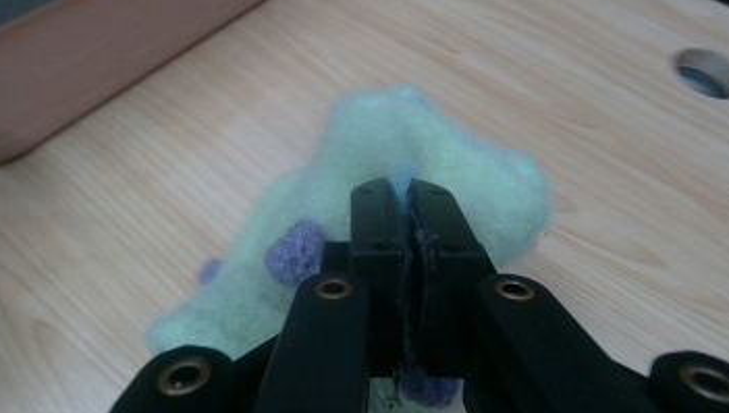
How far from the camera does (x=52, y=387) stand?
0.620ft

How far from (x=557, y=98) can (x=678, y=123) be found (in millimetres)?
77

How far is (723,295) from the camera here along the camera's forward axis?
0.231 m

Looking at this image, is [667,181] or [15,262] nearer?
[15,262]

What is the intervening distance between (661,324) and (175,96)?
29.3 centimetres

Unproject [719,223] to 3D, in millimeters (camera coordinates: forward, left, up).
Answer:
(253, -196, -9)

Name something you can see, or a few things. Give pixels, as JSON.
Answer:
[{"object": "pale green mitten", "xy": [401, 171]}]

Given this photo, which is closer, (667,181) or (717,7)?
(667,181)

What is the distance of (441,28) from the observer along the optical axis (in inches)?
12.68

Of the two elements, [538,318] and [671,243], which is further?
[671,243]

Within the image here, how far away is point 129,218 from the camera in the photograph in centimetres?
23.1

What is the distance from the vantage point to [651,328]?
8.65 inches

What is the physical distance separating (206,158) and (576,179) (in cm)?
21.1

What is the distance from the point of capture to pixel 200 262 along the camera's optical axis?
0.221 m

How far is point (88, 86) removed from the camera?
248 millimetres

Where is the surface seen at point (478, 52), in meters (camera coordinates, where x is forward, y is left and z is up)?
(0.311, -0.078, 0.106)

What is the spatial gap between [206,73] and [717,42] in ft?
1.195

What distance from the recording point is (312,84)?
286mm
